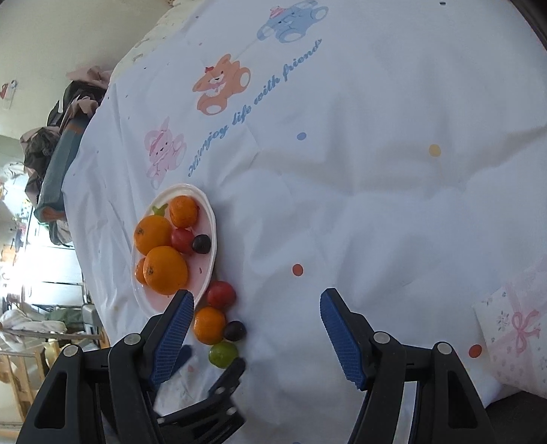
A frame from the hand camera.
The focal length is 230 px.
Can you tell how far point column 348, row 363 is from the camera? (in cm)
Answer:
7 centimeters.
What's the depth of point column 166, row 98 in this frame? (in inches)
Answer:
Roughly 16 inches from the viewpoint.
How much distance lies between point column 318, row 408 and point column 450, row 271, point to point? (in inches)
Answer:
Roughly 6 inches.
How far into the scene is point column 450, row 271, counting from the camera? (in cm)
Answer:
Somewhere near 13 centimeters.
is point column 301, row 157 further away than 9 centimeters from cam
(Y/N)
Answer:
Y
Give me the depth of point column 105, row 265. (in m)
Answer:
0.40 meters.
